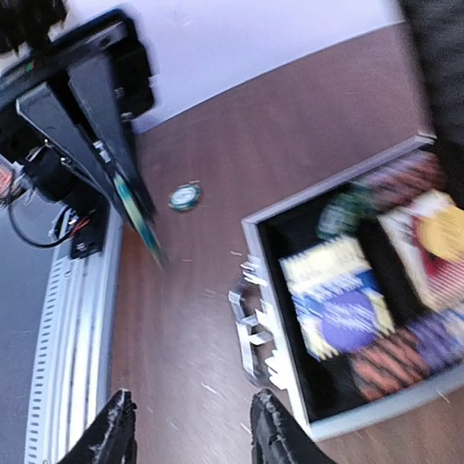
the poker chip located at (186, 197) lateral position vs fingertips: 0.4 cm left
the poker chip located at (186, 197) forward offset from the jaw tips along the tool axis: 34.4 cm
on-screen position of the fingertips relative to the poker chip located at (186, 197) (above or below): below
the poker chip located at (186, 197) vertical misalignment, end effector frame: 4.6 cm down
